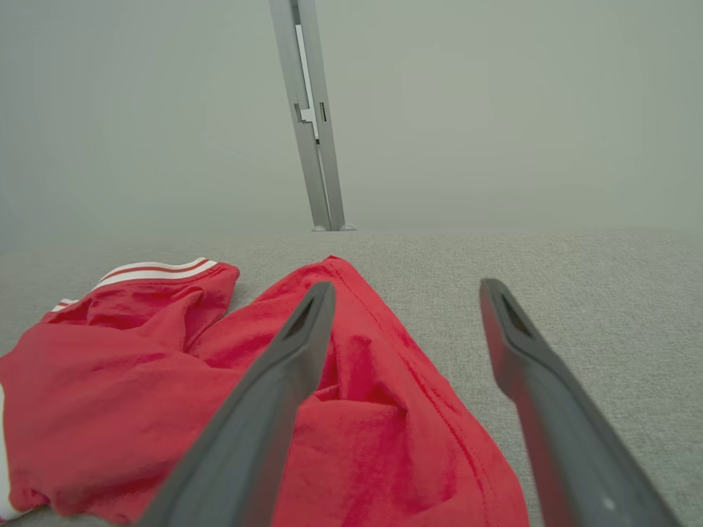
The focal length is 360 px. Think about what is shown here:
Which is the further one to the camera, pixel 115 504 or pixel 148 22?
pixel 148 22

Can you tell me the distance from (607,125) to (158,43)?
86.8cm

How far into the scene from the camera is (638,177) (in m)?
0.663

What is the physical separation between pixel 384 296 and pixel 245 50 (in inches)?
23.64

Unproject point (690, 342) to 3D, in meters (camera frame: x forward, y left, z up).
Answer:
(0.236, -0.252, -0.060)

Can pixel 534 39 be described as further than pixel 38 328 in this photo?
Yes

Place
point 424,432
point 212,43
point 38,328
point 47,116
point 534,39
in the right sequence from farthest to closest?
point 47,116
point 212,43
point 534,39
point 38,328
point 424,432

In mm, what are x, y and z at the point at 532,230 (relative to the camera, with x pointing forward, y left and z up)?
(425, -224, 40)

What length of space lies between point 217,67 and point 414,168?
0.423 meters

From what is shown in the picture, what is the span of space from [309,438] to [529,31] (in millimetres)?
717

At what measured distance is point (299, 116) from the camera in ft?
2.389

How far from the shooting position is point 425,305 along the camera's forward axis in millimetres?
309

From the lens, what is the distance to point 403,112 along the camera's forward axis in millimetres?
687

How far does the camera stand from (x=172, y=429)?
188 millimetres

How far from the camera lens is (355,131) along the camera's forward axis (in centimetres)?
72.2

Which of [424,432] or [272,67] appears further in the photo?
[272,67]

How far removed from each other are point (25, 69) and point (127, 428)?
0.927 m

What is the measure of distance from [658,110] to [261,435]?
33.91 inches

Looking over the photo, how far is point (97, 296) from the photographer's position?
0.298 m

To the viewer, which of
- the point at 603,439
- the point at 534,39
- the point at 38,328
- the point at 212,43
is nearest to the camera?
the point at 603,439

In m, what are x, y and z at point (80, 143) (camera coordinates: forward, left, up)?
(0.830, 0.586, 0.262)

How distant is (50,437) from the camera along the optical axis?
0.698ft

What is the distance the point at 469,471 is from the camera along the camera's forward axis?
16.5 cm
